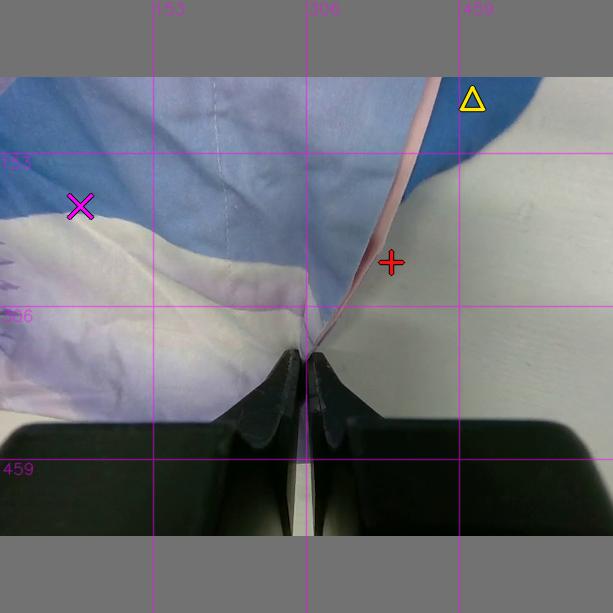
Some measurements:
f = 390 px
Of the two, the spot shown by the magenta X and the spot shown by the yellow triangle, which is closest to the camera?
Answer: The spot shown by the yellow triangle, I think.
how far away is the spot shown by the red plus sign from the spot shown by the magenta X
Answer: Around 11.8 cm, point to point.
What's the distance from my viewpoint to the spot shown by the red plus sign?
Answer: I'd estimate 13.6 cm.
